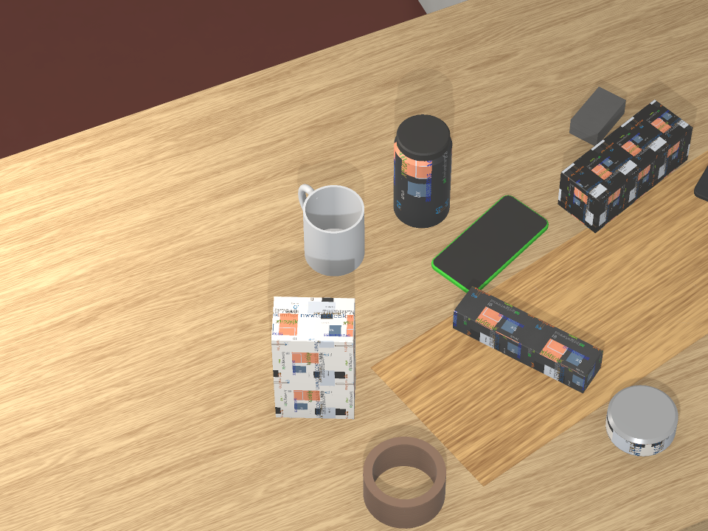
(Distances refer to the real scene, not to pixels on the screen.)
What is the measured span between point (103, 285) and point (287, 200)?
268 millimetres

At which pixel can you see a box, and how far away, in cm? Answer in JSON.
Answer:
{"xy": [527, 339], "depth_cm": 290.1}

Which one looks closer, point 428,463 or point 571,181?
point 428,463

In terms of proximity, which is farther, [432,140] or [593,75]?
[593,75]

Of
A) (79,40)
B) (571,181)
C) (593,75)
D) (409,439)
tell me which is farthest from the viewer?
(79,40)

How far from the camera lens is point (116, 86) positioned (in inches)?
171.03

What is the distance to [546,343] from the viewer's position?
2898 mm

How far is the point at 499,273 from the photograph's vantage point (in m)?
3.009

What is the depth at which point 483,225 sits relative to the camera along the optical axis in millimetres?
3047

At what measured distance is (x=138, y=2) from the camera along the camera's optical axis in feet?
14.669

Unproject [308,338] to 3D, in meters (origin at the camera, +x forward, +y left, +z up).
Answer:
(2.751, 0.053, -0.085)

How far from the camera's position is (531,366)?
2.920 metres

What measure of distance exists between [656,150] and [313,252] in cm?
46.3

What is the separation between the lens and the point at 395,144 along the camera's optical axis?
2968mm

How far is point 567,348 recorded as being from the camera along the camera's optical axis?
289.3cm

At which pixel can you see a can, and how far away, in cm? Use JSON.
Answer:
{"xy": [641, 420], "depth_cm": 283.3}

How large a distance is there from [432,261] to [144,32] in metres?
1.556

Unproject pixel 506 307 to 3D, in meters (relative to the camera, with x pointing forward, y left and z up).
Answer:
(2.931, -0.189, -0.052)

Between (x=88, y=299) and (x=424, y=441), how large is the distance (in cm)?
48.8
